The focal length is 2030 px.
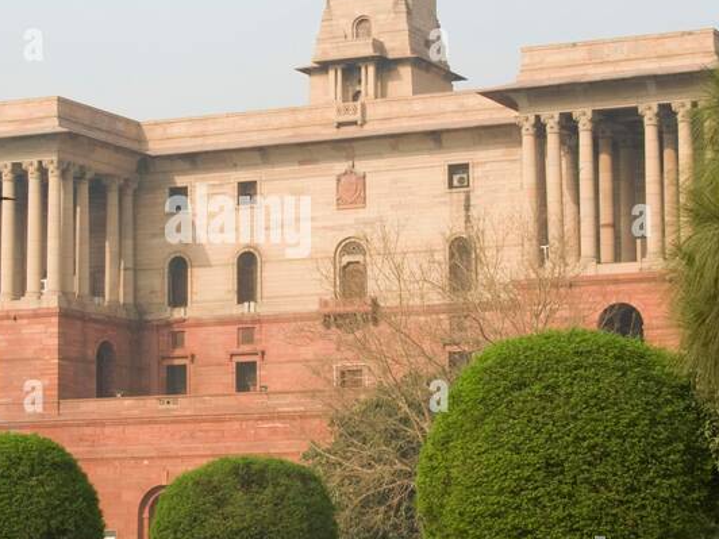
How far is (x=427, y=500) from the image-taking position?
27.6 meters

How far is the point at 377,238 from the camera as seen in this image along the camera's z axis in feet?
263

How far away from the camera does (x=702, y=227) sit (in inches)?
897

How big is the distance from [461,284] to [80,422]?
15.1 metres

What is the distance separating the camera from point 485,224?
7794cm

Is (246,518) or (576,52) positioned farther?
(576,52)

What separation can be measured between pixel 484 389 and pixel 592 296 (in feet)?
152

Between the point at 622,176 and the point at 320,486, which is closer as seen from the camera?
the point at 320,486

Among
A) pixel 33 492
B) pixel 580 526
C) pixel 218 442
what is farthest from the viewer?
pixel 218 442

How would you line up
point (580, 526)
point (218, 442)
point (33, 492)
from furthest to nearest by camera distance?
point (218, 442), point (33, 492), point (580, 526)

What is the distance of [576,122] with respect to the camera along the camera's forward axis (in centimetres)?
7516

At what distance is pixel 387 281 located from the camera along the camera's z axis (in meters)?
77.8

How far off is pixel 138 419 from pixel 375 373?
12494mm

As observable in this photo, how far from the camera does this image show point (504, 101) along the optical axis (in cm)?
7607

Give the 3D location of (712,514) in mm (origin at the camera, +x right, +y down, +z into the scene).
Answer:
(4582, 3179, 26673)

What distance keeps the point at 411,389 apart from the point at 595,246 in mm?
18219

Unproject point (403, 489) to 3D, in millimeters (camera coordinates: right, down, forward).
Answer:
(1229, 6196, 57222)

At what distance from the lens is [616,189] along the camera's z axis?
76.2 meters

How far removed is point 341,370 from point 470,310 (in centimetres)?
933

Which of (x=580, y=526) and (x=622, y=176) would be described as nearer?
(x=580, y=526)

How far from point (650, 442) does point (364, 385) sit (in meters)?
38.4

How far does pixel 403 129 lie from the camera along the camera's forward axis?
7985 cm

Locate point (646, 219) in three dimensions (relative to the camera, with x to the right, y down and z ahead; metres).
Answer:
(10.50, -1.83, 75.16)
